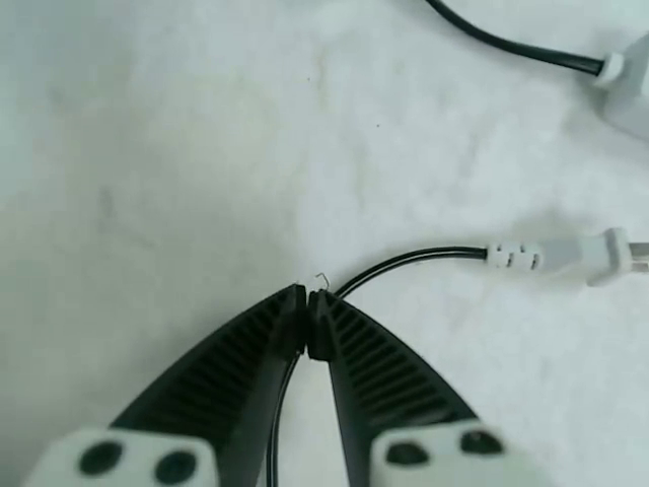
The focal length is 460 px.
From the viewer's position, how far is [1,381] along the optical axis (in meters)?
0.142

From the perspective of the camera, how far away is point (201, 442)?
78mm

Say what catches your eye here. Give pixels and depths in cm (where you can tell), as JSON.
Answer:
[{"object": "black cord", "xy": [406, 263]}, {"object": "bench", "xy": [153, 151], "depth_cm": 15.3}]

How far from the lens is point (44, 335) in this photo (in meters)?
0.144

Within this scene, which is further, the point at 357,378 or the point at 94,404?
the point at 94,404

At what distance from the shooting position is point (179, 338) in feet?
0.482

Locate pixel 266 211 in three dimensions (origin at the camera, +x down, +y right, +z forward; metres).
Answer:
(-0.011, -0.023, 0.153)

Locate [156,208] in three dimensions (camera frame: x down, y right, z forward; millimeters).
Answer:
(-12, -58, 151)

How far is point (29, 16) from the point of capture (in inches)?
6.08

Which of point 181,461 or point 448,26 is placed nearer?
point 181,461

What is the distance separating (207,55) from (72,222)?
72mm

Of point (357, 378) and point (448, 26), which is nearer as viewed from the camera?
point (357, 378)

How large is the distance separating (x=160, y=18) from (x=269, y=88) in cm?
4.4

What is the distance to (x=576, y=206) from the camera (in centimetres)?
16.1

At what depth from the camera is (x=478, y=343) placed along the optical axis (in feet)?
0.504

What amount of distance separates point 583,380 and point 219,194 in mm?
138

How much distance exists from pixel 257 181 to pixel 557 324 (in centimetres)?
11.3

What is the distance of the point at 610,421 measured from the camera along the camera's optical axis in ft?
0.506
